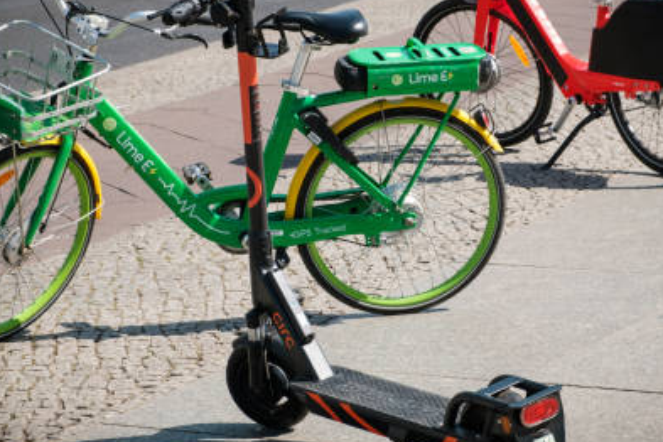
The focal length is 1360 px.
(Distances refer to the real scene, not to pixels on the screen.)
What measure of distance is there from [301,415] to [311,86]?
175 inches

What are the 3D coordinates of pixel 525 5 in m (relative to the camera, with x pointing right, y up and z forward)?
(0.99, 1.09, 6.89)

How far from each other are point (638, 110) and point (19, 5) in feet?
21.1

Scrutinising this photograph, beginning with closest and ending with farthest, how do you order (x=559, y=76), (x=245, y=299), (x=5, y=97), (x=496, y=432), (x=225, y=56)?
(x=496, y=432) < (x=5, y=97) < (x=245, y=299) < (x=559, y=76) < (x=225, y=56)

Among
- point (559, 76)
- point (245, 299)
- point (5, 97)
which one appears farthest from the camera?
point (559, 76)

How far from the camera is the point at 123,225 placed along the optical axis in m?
6.28

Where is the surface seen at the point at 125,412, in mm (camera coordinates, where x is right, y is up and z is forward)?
(-666, -619, 4417)

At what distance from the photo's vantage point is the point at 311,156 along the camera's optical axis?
4.84m

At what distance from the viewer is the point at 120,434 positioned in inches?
168

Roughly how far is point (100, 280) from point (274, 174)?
3.58ft

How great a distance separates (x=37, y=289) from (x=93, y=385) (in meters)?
0.71

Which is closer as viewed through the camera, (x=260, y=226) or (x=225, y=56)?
(x=260, y=226)

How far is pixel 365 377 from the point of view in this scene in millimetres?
4200

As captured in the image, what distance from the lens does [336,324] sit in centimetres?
508

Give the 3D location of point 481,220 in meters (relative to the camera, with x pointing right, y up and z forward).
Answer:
(0.57, 0.00, 5.21)

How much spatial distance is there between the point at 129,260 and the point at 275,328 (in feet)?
5.86

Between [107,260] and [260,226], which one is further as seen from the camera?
[107,260]

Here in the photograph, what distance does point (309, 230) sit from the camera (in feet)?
16.1

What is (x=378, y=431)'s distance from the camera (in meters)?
3.89

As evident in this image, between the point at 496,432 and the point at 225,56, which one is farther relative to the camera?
the point at 225,56

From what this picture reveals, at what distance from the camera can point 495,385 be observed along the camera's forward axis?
12.3ft

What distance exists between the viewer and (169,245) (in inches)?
236

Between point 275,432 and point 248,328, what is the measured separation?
346 mm
